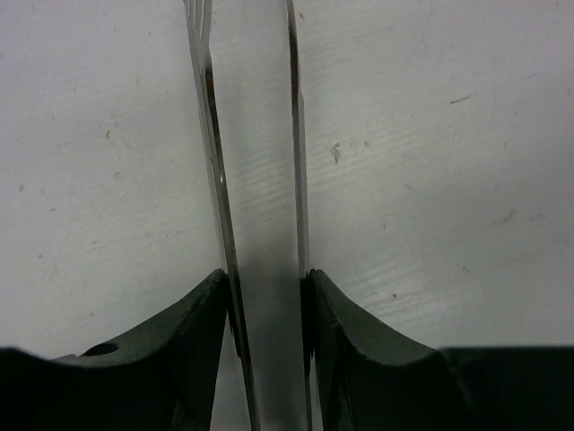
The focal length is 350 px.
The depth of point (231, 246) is 15.4 cm.
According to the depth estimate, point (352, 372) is 6.2 cm from the camera.
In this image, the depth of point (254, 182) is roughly 15.5 cm.
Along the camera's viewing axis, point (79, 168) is 15.4 cm out.
